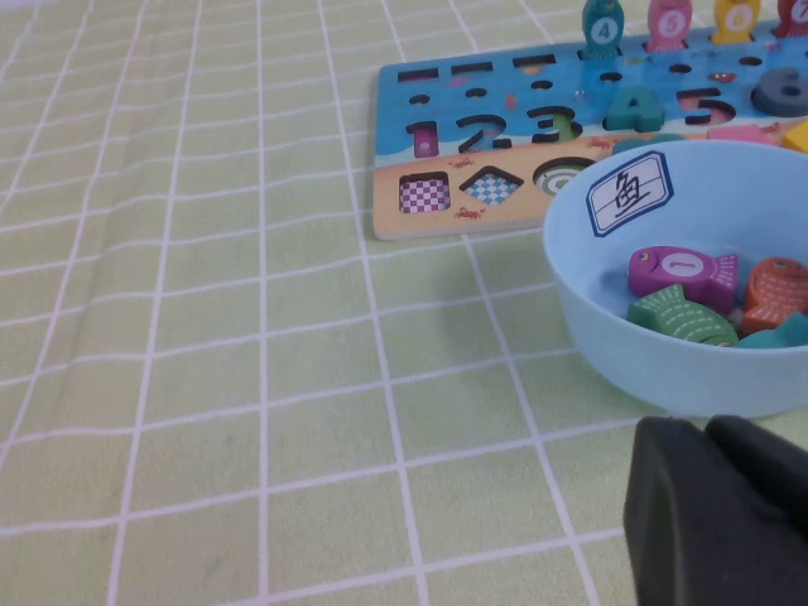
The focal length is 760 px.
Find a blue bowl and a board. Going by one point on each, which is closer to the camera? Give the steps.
Blue bowl: at (716, 198), depth ≈ 30.2 cm
Board: at (484, 133), depth ≈ 39.1 cm
Comparison: 30.2 < 39.1
Closer: blue bowl
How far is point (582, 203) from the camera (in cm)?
29.3
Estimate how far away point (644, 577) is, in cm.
10.9
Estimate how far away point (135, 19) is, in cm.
60.7
